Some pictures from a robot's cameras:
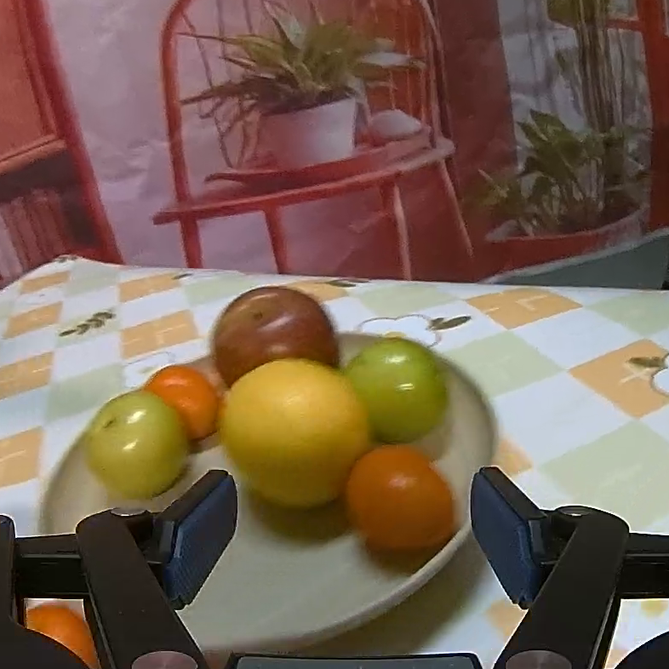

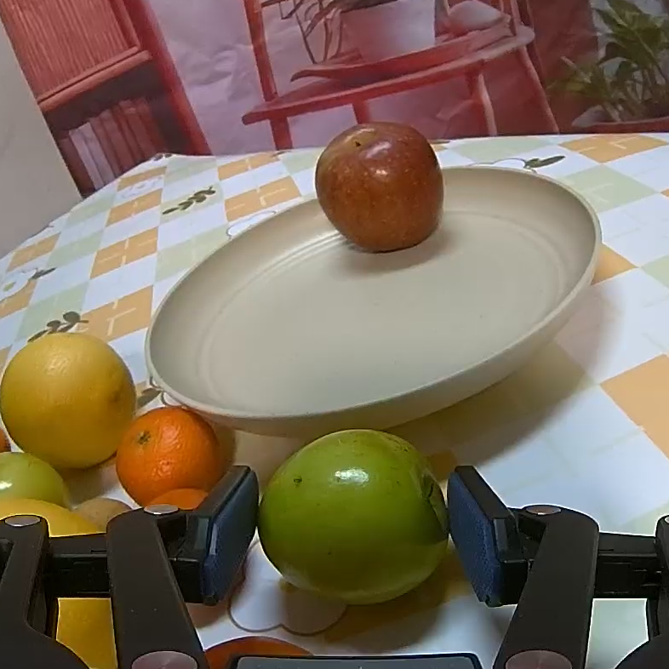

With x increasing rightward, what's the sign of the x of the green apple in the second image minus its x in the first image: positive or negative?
Positive.
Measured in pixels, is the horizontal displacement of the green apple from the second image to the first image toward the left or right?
Left.
